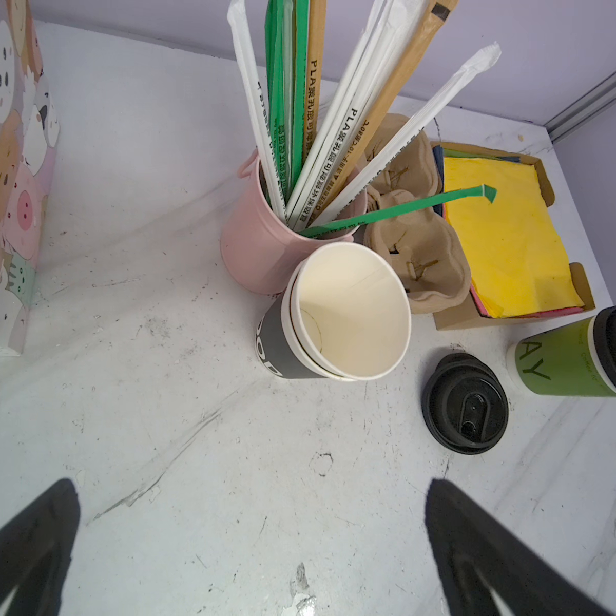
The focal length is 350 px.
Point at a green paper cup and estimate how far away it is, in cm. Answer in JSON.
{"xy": [610, 355], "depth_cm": 33.0}
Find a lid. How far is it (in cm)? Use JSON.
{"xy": [466, 405], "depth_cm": 35.8}
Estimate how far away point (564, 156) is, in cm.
65.9
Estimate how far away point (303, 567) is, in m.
0.29
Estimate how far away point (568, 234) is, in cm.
56.0
